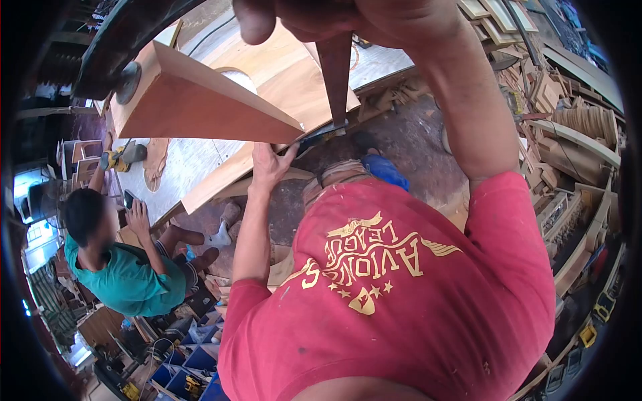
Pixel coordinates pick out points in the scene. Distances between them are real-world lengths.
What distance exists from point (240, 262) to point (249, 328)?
20.0 cm

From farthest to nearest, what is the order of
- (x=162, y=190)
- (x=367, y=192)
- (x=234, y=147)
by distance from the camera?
(x=162, y=190), (x=234, y=147), (x=367, y=192)

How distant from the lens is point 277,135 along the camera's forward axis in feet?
1.034

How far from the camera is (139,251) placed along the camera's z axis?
0.569 metres

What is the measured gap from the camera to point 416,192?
127.5cm

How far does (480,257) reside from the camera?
15.3cm

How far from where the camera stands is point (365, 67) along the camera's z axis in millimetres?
427

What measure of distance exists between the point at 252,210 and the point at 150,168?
19.08 inches

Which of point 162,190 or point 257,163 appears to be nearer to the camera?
point 257,163

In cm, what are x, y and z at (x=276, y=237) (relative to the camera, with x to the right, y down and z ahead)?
(-32.2, 29.6, 146.7)

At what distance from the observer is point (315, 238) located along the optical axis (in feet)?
1.145

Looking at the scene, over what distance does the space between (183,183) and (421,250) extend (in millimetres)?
645

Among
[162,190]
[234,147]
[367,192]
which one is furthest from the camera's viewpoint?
[162,190]

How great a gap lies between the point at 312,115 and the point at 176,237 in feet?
3.900

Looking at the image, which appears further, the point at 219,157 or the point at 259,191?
the point at 219,157

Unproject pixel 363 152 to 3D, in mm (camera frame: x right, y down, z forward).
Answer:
(263, -277, 1245)

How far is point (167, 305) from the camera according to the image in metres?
0.741

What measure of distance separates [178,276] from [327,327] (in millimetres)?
1008

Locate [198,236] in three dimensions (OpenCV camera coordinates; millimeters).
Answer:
(-832, 269, 1201)

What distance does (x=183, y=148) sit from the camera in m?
0.522

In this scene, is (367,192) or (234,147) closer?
(367,192)

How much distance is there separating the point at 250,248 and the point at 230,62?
1.538 ft

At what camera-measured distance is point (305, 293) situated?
223mm
